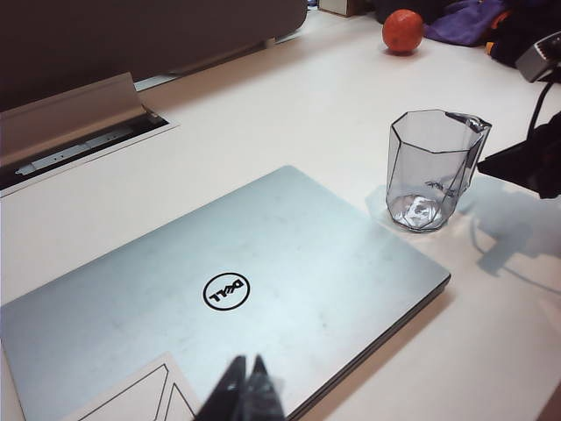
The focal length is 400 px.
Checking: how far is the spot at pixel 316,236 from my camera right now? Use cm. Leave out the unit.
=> 38.6
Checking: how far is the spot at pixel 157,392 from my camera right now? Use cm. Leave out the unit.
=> 27.8
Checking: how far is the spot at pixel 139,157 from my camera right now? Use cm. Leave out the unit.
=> 54.1
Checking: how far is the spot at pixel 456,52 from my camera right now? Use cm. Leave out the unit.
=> 77.8
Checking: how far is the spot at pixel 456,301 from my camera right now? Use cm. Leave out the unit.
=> 34.8
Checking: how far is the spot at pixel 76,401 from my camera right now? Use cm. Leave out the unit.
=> 27.5
